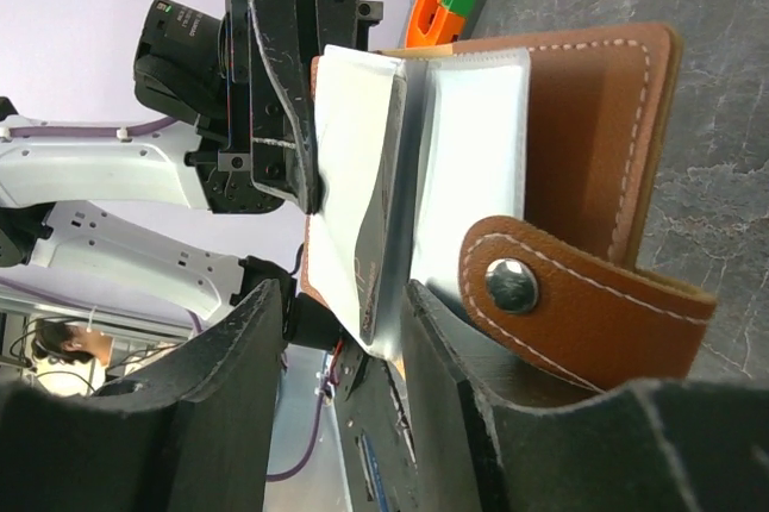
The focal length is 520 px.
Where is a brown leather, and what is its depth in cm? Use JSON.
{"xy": [613, 329], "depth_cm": 9.0}
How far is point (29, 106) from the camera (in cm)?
76.1
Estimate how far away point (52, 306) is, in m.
0.869
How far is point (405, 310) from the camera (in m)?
0.127
